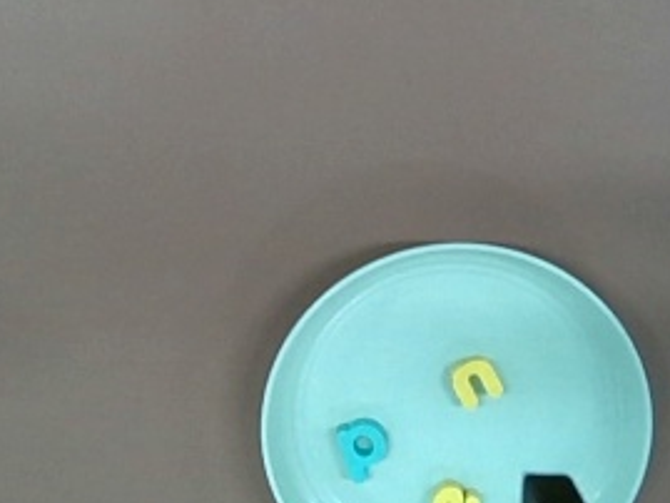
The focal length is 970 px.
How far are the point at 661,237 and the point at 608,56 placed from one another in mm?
98

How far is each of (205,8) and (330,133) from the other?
8.8 cm

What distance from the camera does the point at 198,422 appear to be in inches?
20.78

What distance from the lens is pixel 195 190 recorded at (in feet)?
1.62

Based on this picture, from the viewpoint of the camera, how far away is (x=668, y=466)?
535 mm

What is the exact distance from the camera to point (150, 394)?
52.4 cm

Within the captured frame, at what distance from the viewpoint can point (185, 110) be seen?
19.02 inches

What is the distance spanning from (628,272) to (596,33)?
0.12m

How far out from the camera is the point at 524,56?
1.565 feet

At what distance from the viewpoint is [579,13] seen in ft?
1.55

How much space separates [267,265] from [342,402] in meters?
0.08

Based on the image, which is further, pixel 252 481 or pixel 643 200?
pixel 252 481

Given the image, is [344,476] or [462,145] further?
[344,476]

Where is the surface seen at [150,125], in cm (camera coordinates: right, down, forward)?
(-9.4, -6.4, 48.5)

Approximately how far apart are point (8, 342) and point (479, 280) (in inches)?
9.83

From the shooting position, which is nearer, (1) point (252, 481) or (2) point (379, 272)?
(2) point (379, 272)

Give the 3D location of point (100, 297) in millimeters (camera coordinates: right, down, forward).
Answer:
(-123, 23, 509)

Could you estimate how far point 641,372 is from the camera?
0.49 metres

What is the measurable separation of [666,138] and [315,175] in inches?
7.05

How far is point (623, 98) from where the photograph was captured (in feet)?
1.58

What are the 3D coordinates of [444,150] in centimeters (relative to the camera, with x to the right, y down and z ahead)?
(5.5, -5.2, 48.9)
